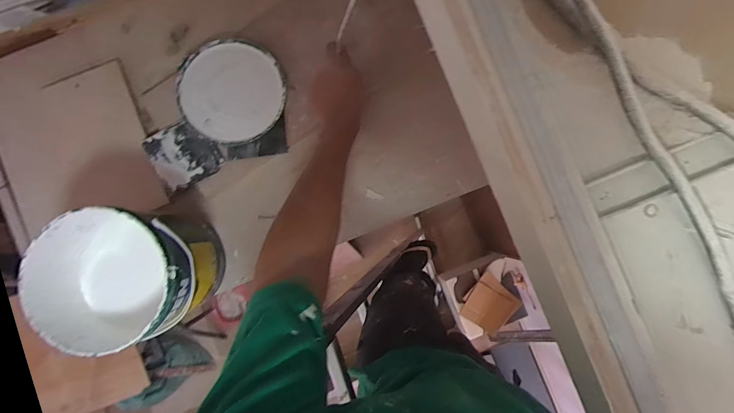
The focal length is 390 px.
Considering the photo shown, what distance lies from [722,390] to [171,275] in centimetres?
65.8

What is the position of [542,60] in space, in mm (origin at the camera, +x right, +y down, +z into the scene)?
(206, -171, 458)

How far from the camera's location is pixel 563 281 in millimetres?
415

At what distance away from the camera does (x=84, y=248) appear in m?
0.455

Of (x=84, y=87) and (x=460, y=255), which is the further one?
(x=460, y=255)

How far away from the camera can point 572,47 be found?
49.0 centimetres

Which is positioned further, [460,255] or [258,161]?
[460,255]

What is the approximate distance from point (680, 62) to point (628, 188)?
0.578 ft

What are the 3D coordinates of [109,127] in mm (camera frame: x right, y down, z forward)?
(-458, -141, 698)

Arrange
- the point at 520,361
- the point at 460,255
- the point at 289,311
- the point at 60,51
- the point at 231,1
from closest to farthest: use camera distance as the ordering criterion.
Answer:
the point at 289,311
the point at 60,51
the point at 231,1
the point at 520,361
the point at 460,255

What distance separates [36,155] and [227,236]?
0.264 metres

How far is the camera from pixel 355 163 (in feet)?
2.115

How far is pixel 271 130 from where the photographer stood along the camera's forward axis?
2.025ft

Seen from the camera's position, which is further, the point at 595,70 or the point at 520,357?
the point at 520,357

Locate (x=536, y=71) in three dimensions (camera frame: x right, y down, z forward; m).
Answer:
(0.197, -0.157, 0.453)

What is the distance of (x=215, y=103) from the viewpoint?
0.599 meters

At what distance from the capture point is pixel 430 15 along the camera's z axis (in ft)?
1.521

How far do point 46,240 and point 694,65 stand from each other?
77.8 cm

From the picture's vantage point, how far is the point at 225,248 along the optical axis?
0.618 metres

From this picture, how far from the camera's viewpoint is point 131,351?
1318mm

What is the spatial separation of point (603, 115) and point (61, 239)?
0.634 meters

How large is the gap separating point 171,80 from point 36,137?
184mm

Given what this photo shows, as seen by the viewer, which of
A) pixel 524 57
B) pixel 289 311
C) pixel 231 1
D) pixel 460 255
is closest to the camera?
pixel 289 311
